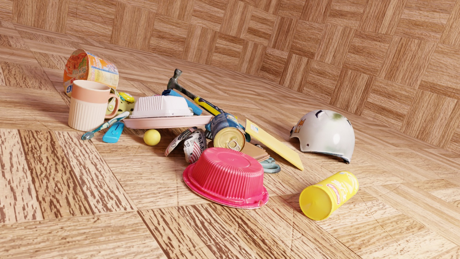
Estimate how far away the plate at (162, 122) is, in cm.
86.3
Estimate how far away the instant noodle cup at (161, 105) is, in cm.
95.3
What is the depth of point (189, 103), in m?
1.116
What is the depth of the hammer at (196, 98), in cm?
124.7
